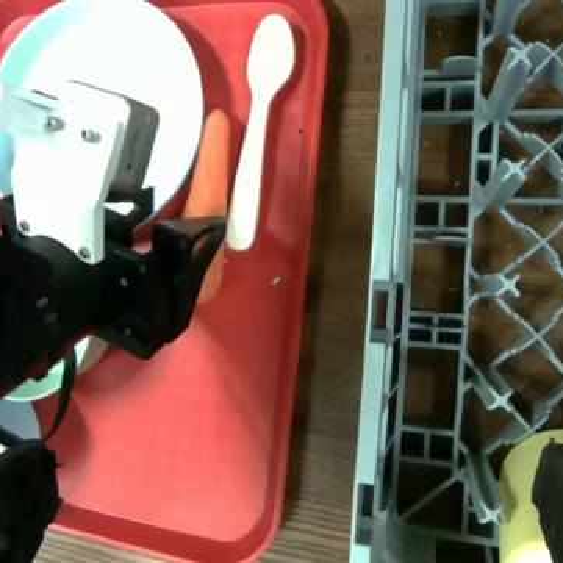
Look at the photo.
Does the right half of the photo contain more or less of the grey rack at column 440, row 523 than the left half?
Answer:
more
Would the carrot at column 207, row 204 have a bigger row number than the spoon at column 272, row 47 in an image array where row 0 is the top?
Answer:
yes
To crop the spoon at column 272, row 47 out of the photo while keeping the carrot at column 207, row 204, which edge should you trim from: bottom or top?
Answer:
top
